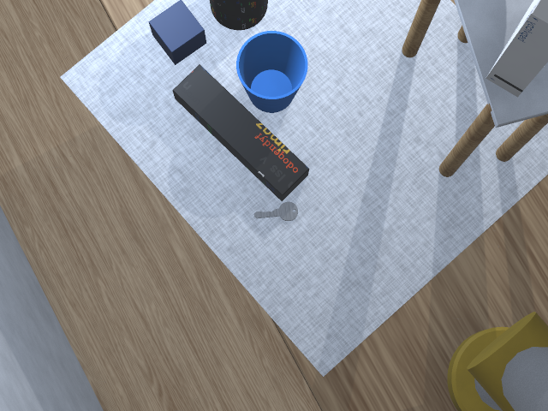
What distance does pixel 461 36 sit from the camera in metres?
1.236

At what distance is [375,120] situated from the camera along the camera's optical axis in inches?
48.45

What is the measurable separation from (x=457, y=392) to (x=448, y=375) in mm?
33

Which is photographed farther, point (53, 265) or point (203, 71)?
point (53, 265)

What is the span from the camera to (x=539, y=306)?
1.193m

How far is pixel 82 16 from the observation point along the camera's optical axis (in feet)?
6.576

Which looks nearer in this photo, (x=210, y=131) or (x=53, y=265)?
(x=210, y=131)

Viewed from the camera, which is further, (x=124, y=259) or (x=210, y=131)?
(x=124, y=259)

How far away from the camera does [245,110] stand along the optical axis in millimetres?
1192

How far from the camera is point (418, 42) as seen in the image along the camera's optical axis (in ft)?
3.911

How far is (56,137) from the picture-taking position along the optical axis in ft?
6.427

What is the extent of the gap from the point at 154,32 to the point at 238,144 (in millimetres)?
172

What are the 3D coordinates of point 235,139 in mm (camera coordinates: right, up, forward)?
(-45, 77, 1186)

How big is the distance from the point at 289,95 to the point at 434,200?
223 mm

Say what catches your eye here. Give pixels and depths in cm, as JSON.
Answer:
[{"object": "key", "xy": [281, 212], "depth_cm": 120.5}, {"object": "cup", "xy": [271, 69], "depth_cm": 123.7}]

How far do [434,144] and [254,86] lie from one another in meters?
0.229

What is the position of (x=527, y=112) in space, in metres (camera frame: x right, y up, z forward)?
(0.237, 0.087, 0.945)

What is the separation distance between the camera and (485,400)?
3.680 ft
